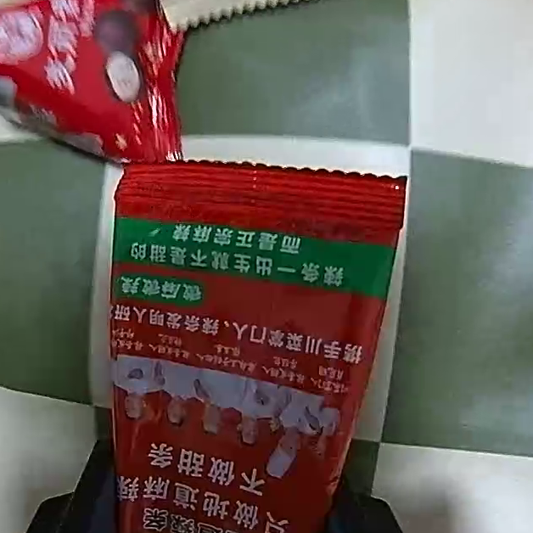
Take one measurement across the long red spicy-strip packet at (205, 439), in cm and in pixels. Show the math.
True size ≈ 4.5 cm
Endpoints: (111, 431), (347, 453)
Apparent size = √((347 − 111)² + (453 − 431)²) = 237 px
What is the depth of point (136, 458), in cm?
9.8
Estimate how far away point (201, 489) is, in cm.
9.5
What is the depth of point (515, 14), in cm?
10.1
